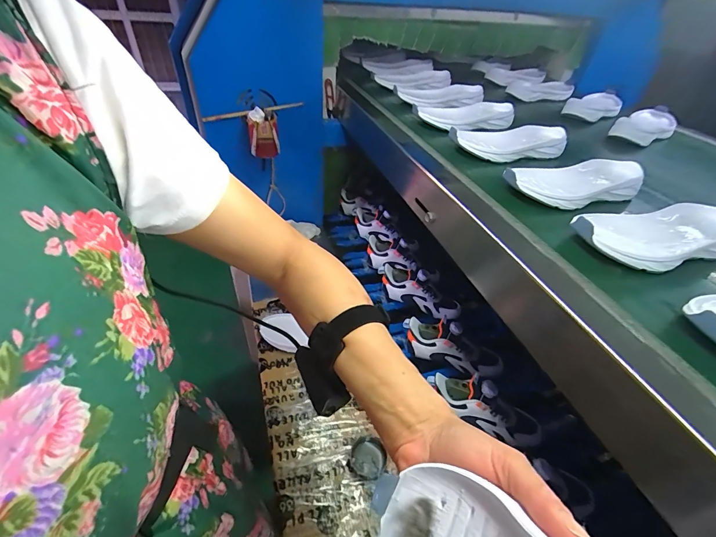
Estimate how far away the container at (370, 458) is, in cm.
55.4
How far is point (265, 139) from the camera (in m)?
0.78
